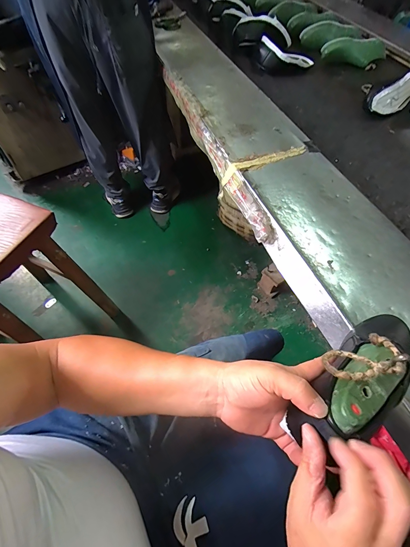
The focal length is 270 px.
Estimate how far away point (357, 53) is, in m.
0.99
